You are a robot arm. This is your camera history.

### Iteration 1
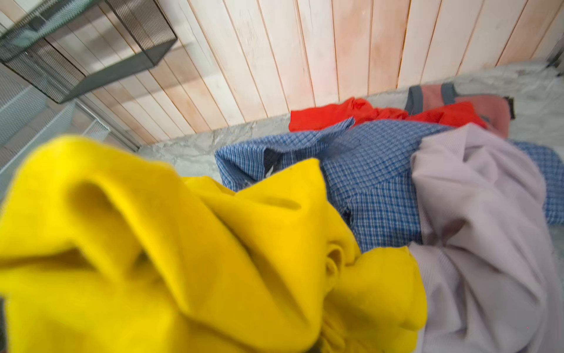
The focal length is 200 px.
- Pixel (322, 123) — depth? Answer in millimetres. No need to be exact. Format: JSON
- {"estimate_mm": 469}
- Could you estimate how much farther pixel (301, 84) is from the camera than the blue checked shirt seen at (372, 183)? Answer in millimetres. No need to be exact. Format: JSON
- {"estimate_mm": 262}
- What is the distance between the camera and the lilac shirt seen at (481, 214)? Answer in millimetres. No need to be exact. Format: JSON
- {"estimate_mm": 152}
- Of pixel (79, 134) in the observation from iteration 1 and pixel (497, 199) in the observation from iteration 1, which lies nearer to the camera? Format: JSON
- {"estimate": "pixel (497, 199) in the observation from iteration 1"}
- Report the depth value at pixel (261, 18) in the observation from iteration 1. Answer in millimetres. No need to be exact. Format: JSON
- {"estimate_mm": 423}

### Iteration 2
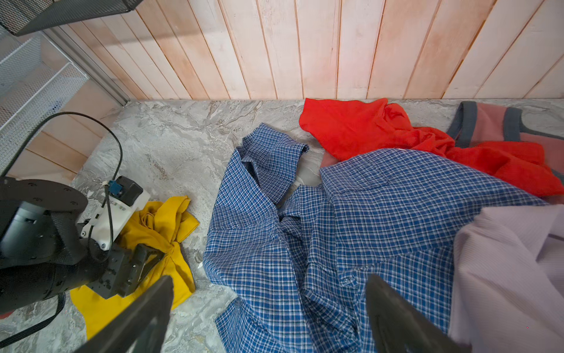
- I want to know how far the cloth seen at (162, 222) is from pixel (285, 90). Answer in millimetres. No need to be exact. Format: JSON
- {"estimate_mm": 382}
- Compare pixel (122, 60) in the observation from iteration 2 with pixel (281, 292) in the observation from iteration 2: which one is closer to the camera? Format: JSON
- {"estimate": "pixel (281, 292) in the observation from iteration 2"}
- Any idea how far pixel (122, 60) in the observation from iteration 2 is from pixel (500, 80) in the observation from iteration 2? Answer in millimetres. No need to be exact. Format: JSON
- {"estimate_mm": 855}
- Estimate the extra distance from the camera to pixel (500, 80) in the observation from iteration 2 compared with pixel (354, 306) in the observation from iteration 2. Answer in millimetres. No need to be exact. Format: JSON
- {"estimate_mm": 161}
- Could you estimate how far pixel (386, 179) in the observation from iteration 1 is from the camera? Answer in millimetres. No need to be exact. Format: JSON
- {"estimate_mm": 258}
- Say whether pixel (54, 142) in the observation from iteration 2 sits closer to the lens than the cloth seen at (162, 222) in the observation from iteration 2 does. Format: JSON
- {"estimate": false}
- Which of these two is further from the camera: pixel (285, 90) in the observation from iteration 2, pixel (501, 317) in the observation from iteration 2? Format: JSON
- {"estimate": "pixel (285, 90) in the observation from iteration 2"}
